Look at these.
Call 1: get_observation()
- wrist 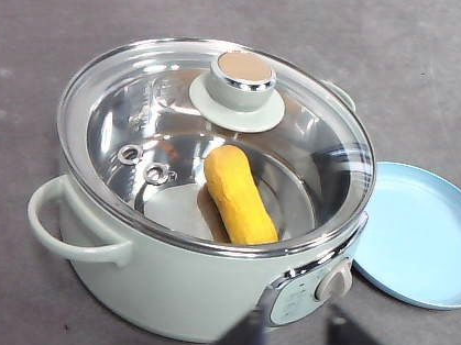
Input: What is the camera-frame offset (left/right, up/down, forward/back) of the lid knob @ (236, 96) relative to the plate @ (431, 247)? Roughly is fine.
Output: 19 cm left; 12 cm up; 21 cm back
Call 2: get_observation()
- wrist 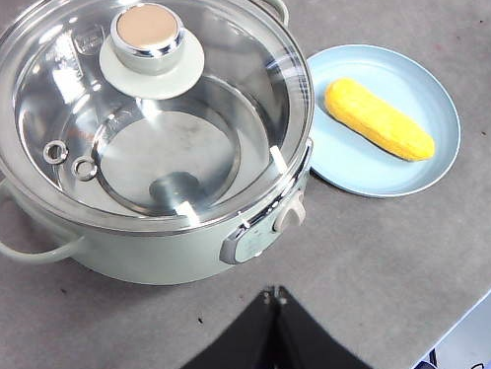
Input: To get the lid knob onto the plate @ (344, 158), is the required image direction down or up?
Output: Down
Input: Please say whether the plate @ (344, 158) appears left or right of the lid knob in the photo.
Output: Right
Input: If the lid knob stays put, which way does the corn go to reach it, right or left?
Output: Left
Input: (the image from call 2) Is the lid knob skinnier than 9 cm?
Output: Yep
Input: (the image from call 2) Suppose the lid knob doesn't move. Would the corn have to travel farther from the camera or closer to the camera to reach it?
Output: Closer
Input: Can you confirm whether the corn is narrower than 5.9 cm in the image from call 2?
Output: Yep
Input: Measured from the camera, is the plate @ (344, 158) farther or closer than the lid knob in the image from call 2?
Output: Farther
